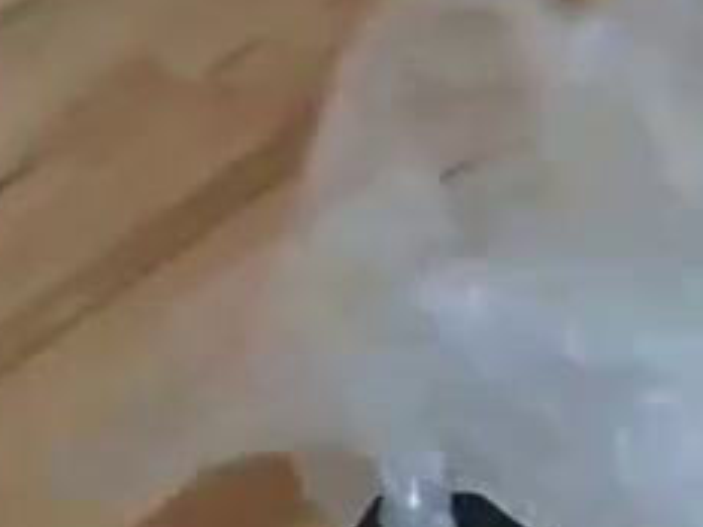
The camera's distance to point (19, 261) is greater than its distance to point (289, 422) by 1.8 in.
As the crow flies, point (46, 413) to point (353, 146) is 5.3 in.
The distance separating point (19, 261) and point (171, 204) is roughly 2.1 in.
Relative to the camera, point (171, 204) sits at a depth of 13.4 in.
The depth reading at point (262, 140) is 13.8 in.
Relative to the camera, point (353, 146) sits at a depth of 13.5 in.
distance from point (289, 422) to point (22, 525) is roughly 3.3 in
